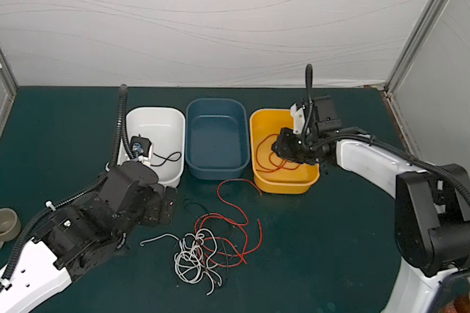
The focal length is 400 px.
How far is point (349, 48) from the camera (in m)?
1.162
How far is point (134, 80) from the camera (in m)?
1.242
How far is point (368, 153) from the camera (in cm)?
64.9
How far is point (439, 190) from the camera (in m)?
0.566
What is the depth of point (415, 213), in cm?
52.0
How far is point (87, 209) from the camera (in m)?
0.553
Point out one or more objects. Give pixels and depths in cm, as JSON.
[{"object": "blue plastic bin", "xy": [218, 132], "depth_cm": 112.8}]
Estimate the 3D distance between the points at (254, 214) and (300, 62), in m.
0.490
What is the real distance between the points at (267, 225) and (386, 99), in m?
0.597
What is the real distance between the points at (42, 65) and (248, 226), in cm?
75.5
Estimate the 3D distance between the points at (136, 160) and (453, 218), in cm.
45.2
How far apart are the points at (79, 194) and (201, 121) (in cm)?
61.5
